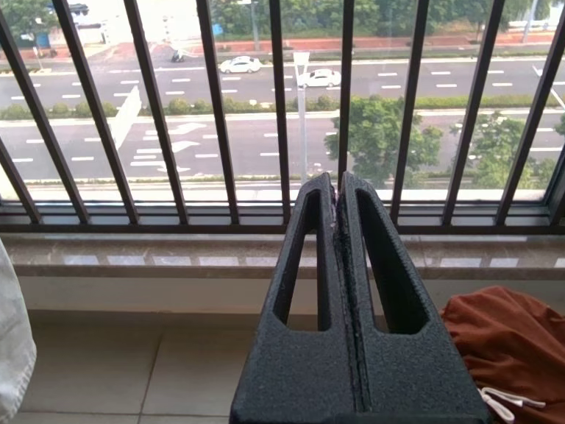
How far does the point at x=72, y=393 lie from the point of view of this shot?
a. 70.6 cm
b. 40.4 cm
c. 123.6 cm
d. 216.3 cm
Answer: c.
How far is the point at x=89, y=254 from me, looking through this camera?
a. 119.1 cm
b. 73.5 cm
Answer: a.
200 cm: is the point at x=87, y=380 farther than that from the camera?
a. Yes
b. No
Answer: b.
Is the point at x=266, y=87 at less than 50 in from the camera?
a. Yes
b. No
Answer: a.
